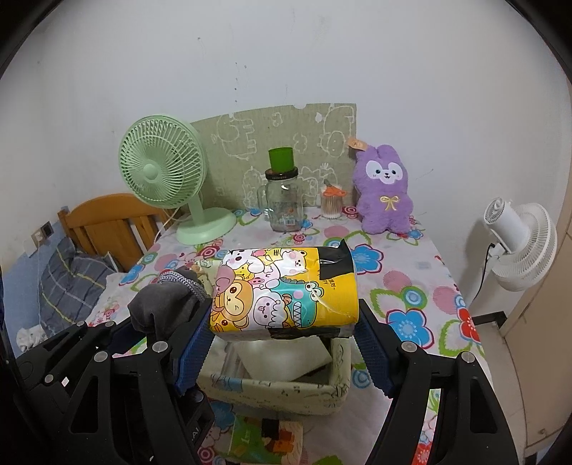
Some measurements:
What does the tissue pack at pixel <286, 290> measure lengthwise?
70 mm
